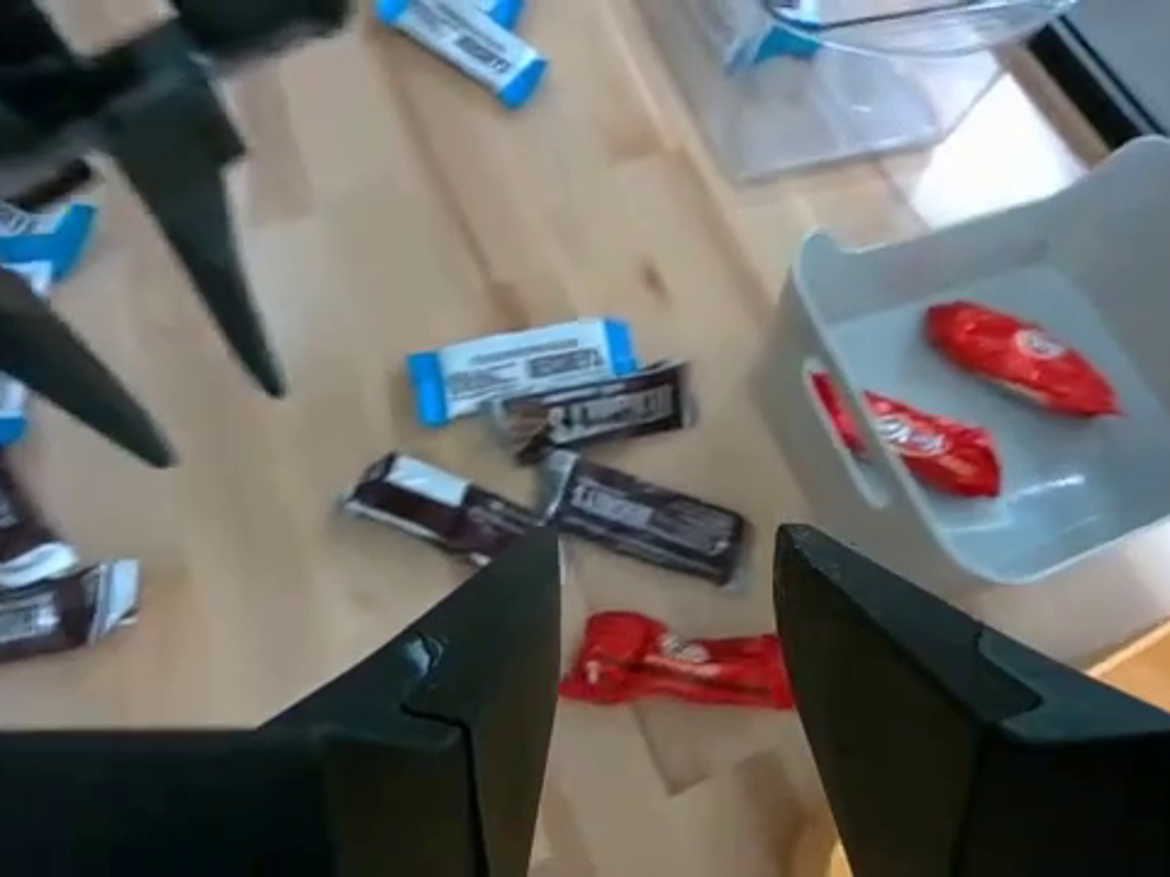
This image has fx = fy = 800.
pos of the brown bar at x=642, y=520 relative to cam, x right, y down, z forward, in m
0.011, 0.033, 0.306
